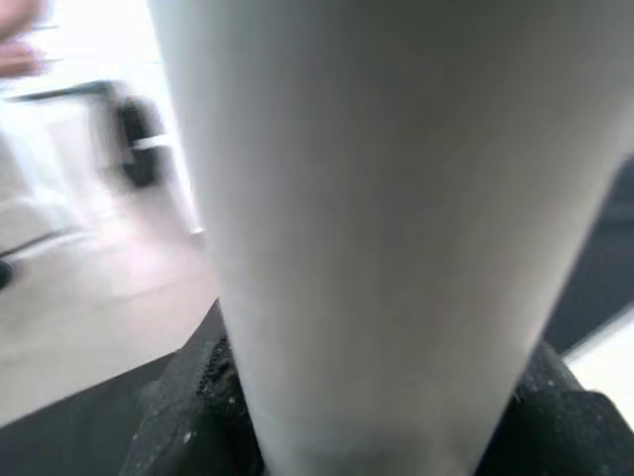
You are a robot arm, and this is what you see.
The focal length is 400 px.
Query: Say the depth of pixel (223,388).
Result: Around 6.2 cm.
Query: What is the direct line distance between pixel (295,42) and pixel (157,409)?
Result: Around 5.4 cm.
Query: How far does pixel (375,165) sit from pixel (494,343)?
Result: Around 3.4 cm.
Query: Looking at this photo, what's the depth of pixel (157,409)?
Result: Around 5.9 cm.
